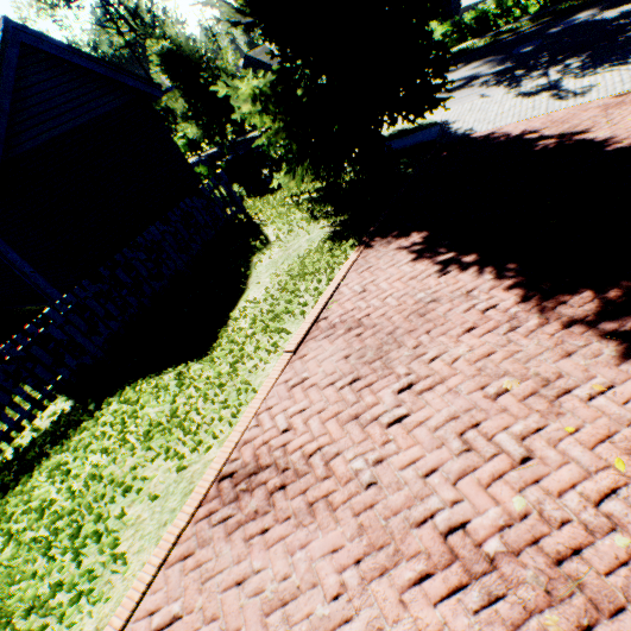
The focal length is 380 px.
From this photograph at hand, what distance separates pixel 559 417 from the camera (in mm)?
3146

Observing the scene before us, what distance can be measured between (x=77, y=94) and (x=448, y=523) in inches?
498

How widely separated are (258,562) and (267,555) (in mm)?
97

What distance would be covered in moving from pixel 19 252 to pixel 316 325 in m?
9.45

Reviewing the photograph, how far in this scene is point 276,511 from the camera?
3689 millimetres

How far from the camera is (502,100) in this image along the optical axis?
40.9 feet

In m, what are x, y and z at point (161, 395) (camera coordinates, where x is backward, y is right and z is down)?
(-6.15, -2.41, 1.25)

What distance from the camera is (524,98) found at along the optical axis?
11669 millimetres

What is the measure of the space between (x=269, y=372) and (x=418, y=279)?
2.67 m

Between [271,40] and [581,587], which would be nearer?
[581,587]

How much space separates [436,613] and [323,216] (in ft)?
29.2

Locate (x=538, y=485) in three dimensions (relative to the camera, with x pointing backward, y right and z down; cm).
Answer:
(-283, 172, 130)

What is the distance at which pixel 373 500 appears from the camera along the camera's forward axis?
3331mm

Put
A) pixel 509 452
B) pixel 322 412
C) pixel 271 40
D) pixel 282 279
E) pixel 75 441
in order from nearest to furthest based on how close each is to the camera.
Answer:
pixel 509 452, pixel 322 412, pixel 75 441, pixel 282 279, pixel 271 40

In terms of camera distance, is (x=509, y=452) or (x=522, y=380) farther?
(x=522, y=380)

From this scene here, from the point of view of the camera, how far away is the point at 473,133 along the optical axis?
11.5m

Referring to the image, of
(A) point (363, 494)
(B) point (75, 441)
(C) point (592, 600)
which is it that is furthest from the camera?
(B) point (75, 441)

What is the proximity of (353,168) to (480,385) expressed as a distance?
37.9 ft

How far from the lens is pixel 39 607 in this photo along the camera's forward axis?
13.1 feet

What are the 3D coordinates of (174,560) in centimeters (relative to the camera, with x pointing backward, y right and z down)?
(-379, -135, 236)

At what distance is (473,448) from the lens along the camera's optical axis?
10.7 feet

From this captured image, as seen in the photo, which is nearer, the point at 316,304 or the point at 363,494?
the point at 363,494

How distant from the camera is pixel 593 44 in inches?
499
